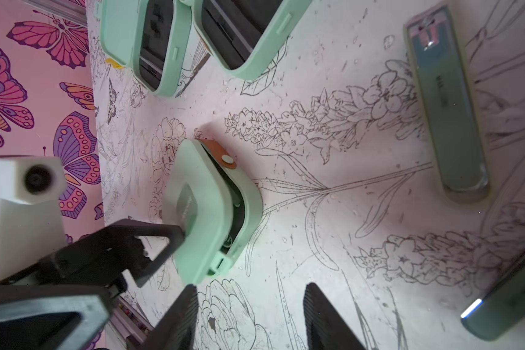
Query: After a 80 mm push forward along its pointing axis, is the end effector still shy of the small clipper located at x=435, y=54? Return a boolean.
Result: false
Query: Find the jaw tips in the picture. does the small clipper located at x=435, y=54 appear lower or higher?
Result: higher
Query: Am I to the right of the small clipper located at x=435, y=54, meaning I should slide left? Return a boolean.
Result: false
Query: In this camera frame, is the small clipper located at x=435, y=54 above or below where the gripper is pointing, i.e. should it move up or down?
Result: up
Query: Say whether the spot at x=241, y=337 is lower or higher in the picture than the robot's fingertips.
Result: lower
